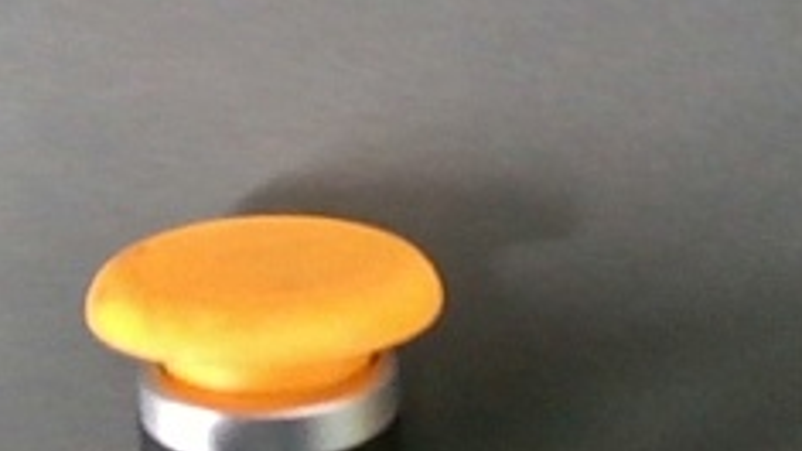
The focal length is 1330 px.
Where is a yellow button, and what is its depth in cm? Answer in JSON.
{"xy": [267, 305], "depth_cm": 13.8}
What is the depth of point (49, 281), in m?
0.175
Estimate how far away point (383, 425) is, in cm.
14.4
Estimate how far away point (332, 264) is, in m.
0.146
